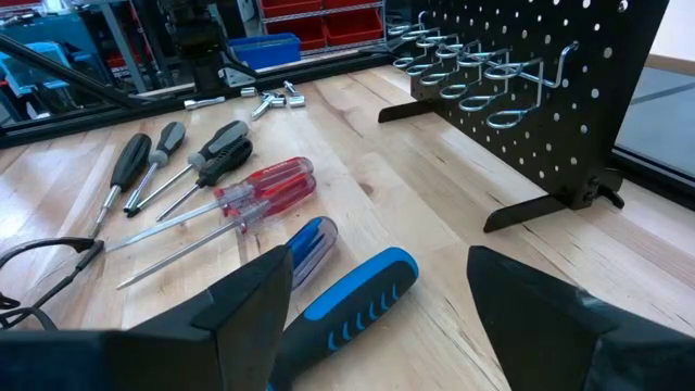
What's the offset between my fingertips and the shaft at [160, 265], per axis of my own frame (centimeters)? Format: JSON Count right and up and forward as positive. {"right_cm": -17.0, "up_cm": -10.2, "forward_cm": 15.8}
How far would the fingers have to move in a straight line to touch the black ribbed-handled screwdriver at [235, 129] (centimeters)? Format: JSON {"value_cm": 41.7}
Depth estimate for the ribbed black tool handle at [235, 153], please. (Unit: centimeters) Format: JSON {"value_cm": 42.5}
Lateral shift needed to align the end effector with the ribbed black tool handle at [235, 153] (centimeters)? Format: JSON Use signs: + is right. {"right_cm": -14.9}
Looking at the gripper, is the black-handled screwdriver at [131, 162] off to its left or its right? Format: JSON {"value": "left"}
